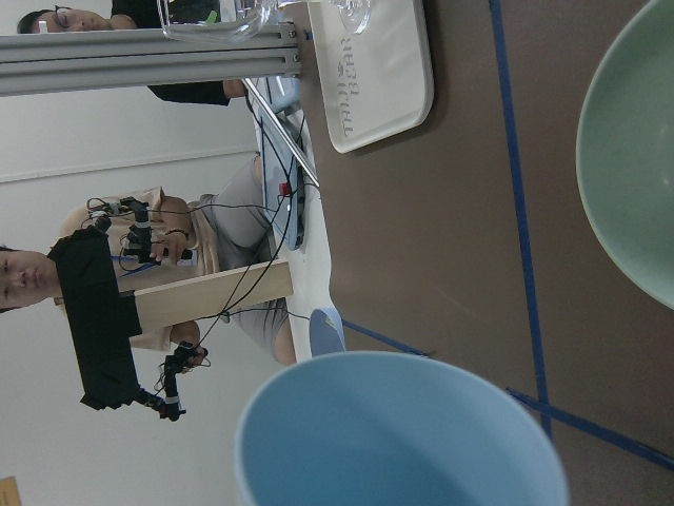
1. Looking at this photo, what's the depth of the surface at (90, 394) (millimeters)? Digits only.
1146
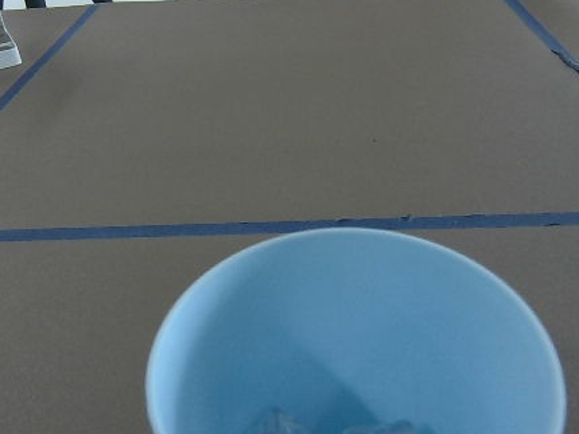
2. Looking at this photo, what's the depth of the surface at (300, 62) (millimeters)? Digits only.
471
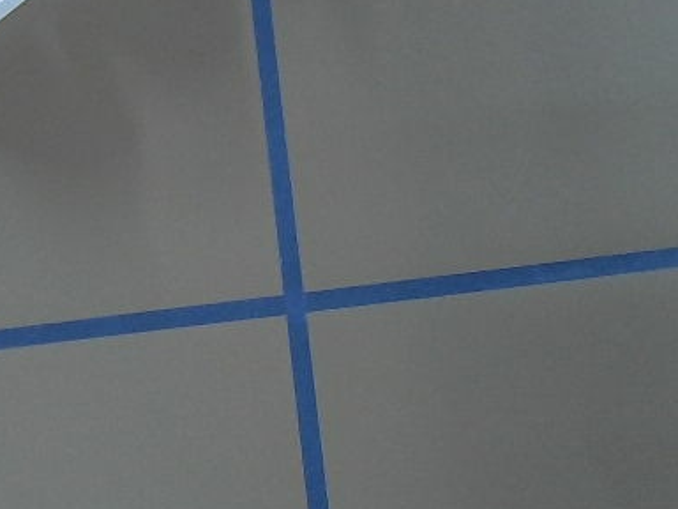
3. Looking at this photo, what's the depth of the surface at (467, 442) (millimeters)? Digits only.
402
